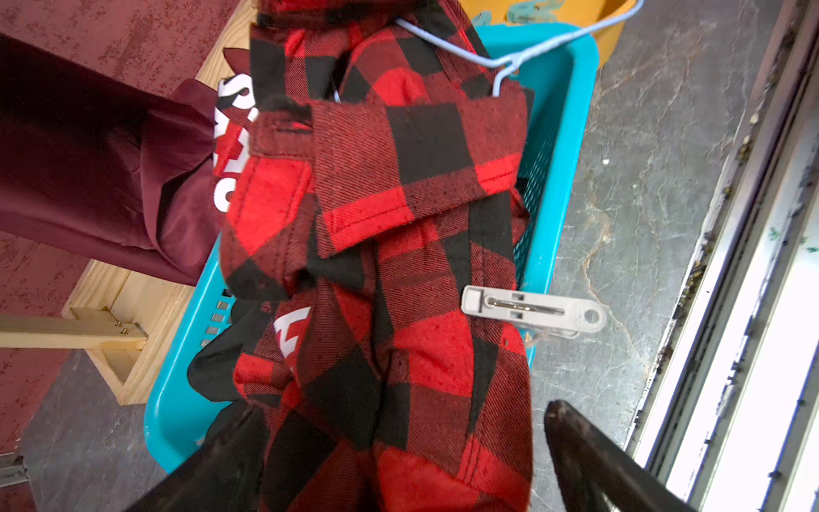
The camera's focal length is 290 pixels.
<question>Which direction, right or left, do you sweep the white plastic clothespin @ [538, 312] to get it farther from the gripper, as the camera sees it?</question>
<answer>Right</answer>
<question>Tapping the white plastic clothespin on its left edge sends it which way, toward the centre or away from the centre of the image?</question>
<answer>Away from the centre</answer>
